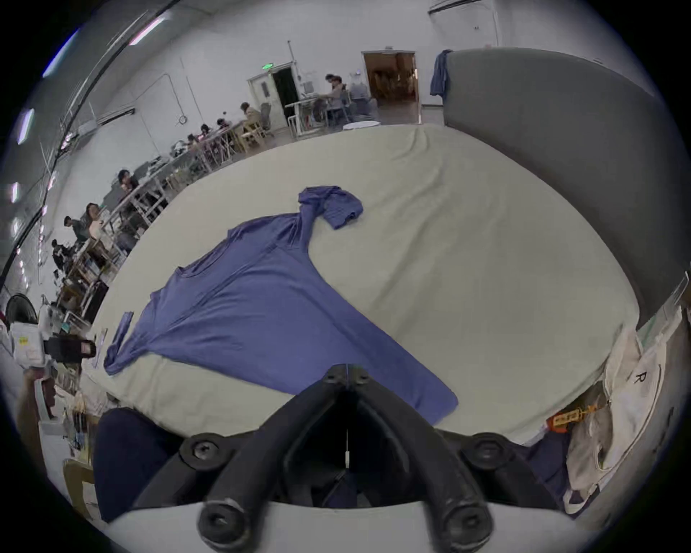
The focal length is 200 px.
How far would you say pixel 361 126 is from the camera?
1315 millimetres

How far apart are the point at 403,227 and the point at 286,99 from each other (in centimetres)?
714.1

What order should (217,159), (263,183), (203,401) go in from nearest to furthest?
(203,401) → (263,183) → (217,159)

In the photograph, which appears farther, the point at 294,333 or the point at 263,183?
the point at 263,183

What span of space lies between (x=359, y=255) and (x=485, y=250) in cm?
23.5

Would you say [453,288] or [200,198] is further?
[200,198]

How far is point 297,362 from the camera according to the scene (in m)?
0.26

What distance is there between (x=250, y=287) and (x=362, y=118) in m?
5.25

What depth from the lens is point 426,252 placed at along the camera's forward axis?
33.7 centimetres

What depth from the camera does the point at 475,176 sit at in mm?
481

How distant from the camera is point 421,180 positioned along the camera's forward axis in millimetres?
497

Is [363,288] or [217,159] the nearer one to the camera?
[363,288]

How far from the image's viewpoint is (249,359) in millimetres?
269

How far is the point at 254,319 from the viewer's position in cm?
31.2

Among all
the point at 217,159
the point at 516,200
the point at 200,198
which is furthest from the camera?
the point at 217,159

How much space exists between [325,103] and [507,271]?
489.0 centimetres

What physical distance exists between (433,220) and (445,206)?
67mm

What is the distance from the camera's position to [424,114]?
4.00 metres

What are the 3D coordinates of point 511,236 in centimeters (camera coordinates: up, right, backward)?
(8.2, 33.9, -32.3)

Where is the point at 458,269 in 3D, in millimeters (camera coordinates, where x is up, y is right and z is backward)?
(12, 185, -303)

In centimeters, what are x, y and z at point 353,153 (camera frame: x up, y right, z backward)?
(49.2, 3.4, -72.4)

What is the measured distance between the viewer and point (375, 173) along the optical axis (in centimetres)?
56.3

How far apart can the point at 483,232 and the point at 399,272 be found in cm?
20.7
